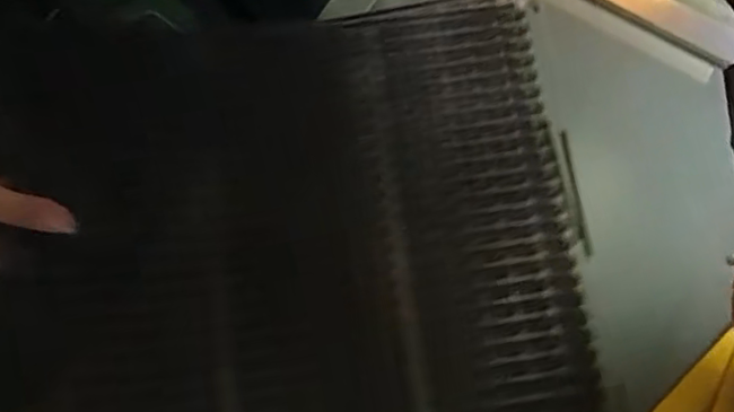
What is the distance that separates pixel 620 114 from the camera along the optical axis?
2.021 feet

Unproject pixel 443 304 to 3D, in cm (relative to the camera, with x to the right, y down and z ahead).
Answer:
(5.6, 7.1, 49.9)

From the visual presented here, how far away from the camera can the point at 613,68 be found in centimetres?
61.8

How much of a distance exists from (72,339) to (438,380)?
0.823 ft

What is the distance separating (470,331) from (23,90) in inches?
14.65

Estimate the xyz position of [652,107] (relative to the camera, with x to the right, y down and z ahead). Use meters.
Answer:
(0.252, -0.087, 0.601)

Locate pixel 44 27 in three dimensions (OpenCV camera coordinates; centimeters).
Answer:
(-24.1, -13.4, 52.9)

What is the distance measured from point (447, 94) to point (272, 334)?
8.94 inches

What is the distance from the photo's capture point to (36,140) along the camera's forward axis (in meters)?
0.513

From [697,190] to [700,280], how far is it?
76 millimetres

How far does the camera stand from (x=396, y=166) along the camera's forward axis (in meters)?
0.523

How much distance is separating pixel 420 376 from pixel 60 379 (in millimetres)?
240

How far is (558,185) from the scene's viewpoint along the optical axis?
0.516 m

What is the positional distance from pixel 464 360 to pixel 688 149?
0.276 metres

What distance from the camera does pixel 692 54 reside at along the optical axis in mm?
548

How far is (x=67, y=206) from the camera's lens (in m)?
0.495

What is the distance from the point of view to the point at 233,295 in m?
0.510

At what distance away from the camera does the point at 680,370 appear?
1.541 feet
